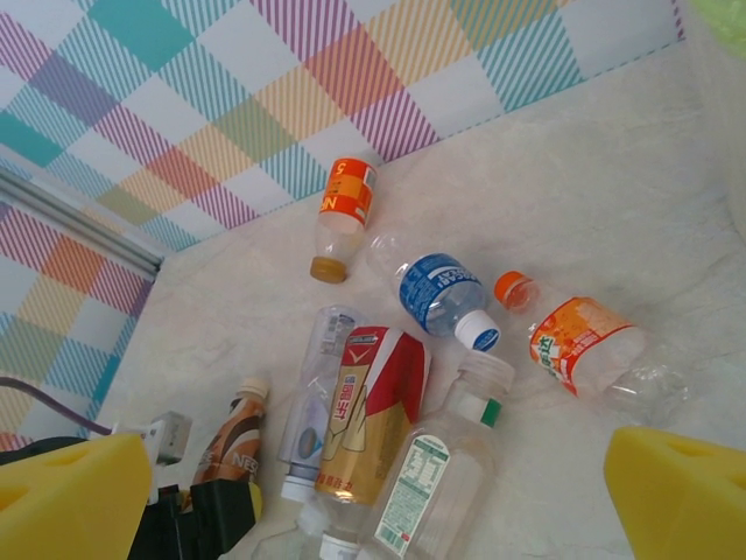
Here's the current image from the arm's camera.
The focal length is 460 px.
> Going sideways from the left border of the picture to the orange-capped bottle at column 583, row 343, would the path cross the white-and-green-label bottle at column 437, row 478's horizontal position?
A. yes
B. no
A.
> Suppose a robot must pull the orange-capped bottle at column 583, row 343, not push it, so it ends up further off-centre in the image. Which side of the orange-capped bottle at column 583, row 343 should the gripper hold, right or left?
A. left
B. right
B.
